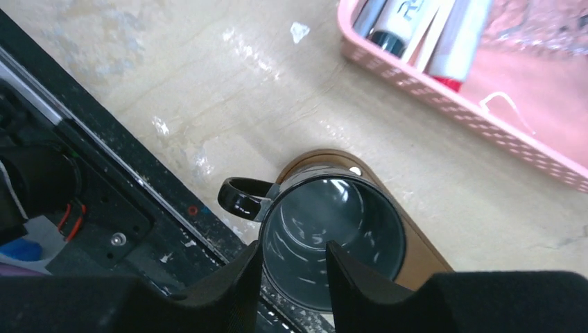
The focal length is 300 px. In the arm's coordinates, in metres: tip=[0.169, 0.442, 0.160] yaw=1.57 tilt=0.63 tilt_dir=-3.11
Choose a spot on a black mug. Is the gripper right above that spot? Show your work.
Black mug: at (327, 206)
Spot straight below the gripper: (298, 190)
Error right in the image: about 0.024 m
Error up in the image: about -0.005 m
Image right, in the arm's axes = (cos(yaw), sin(yaw)) = (cos(1.57), sin(1.57)) = (0.001, 1.000)
Image up, in the arm's axes = (-sin(yaw), cos(yaw)) = (-1.000, 0.001)
Move = error right * image right + error up * image up = 0.024 * (0.001, 1.000) + (-0.005) * (-1.000, 0.001) = (0.005, 0.024) m
New position = tip + move = (0.169, 0.442) + (0.005, 0.024) = (0.174, 0.466) m
Distance to move = sqrt(0.005^2 + 0.024^2) = 0.025 m
Lined up (within 0.02 m)? 0.025 >= 0.02, so no
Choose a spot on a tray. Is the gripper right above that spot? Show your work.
Tray: at (537, 130)
Spot straight below the gripper: (298, 190)
Error right in the image: about 0.228 m
Error up in the image: about 0.058 m
Image right, in the arm's axes = (cos(yaw), sin(yaw)) = (cos(1.57), sin(1.57)) = (0.001, 1.000)
Image up, in the arm's axes = (-sin(yaw), cos(yaw)) = (-1.000, 0.001)
Move = error right * image right + error up * image up = 0.228 * (0.001, 1.000) + 0.058 * (-1.000, 0.001) = (-0.058, 0.228) m
New position = tip + move = (0.169, 0.442) + (-0.058, 0.228) = (0.111, 0.670) m
Distance to move = sqrt((-0.058)^2 + 0.228^2) = 0.235 m
Lined up (within 0.02 m)? 0.235 >= 0.02, so no
